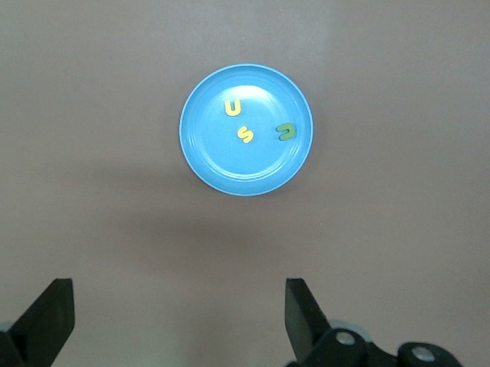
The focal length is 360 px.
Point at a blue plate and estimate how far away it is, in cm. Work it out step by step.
Position in the image: (247, 127)
Edge pixels: (179, 129), (312, 129)
Span in the image = 312 - 179 = 133 px
Physical span ≈ 19.7 cm
Distance from the camera = focal length * physical span / span in the image = 360 * 19.7 / 133 = 53.3 cm
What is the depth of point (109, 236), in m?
0.595
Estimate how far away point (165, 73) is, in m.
0.549
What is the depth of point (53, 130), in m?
0.571
